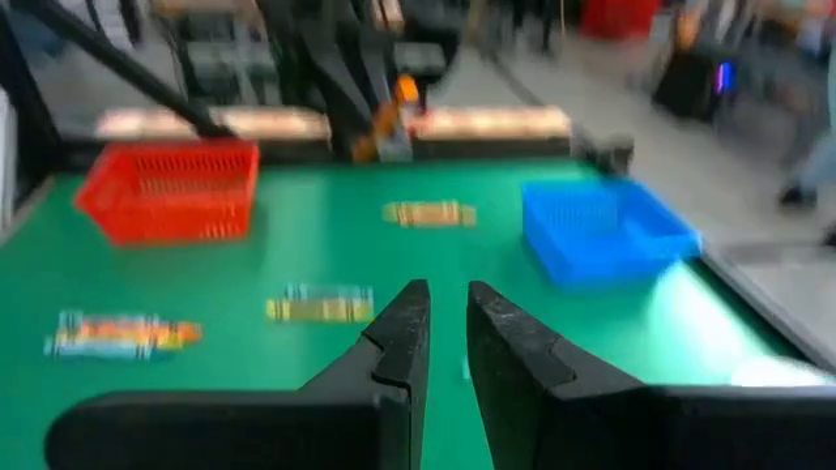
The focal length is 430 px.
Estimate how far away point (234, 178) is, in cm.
50.1
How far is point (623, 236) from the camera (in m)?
0.499
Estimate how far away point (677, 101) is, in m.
3.141
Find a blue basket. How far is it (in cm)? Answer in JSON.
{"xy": [605, 234], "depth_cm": 50.4}
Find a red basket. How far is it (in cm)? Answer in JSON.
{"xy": [146, 187], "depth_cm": 48.2}
